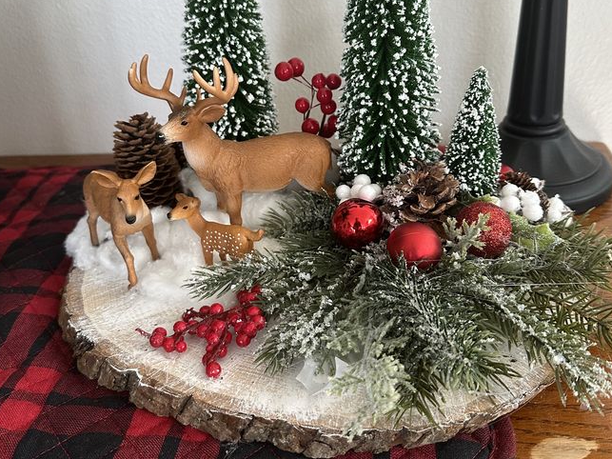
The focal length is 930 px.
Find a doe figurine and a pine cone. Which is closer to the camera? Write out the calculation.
Doe figurine: at (121, 210), depth ≈ 52.2 cm
Pine cone: at (142, 152), depth ≈ 58.7 cm
Compare the depths: 52.2 < 58.7
Answer: doe figurine
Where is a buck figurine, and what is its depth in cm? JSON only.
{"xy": [235, 156], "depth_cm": 54.5}
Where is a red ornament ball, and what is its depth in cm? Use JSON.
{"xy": [492, 228], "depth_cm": 49.7}
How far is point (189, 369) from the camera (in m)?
0.472
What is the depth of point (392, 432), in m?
0.437
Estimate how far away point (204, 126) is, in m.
0.534
